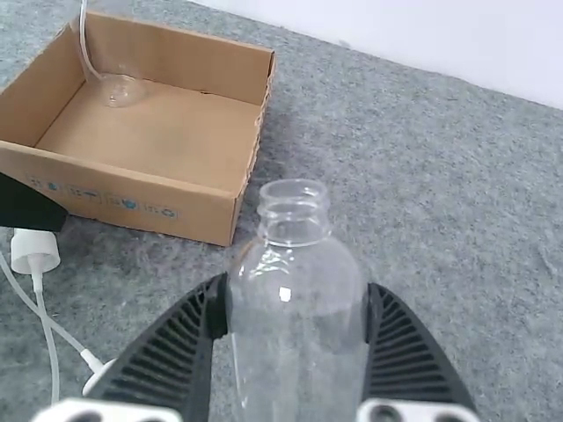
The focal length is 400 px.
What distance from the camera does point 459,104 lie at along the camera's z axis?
0.48 meters

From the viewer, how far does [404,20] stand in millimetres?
470

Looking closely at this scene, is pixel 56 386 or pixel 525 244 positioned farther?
pixel 525 244

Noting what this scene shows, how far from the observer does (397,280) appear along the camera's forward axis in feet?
1.06

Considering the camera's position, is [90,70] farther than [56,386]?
Yes

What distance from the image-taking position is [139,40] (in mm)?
383

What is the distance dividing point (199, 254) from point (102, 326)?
80mm

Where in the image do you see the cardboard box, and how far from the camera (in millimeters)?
(133, 188), 268 millimeters

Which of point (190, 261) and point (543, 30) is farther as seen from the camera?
point (543, 30)

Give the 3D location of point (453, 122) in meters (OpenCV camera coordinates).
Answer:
(0.188, -0.103, 0.456)

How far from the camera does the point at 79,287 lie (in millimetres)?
277

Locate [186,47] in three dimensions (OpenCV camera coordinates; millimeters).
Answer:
(-99, -158, 384)

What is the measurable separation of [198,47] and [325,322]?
1.108 ft

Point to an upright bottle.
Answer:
(295, 291)

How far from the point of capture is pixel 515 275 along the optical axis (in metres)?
0.35

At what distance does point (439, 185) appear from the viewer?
1.294 feet

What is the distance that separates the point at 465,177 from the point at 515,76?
7.15 inches

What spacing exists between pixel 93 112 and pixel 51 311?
20.6 centimetres

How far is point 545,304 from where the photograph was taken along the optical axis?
333 millimetres
